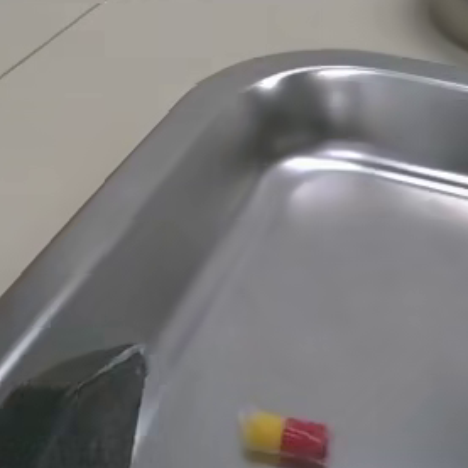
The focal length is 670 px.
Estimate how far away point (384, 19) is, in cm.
26.5
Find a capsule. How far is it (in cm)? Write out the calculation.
Position in the image: (286, 435)
Endpoints: (242, 433), (328, 450)
Apparent size = √((328 - 242)² + (450 - 433)²) = 88 px
Physical size ≈ 1.7 cm
Distance = focal length × physical size / apparent size = 670 × 1.7 / 88 = 12.9 cm
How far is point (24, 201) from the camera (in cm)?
18.1
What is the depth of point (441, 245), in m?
0.174
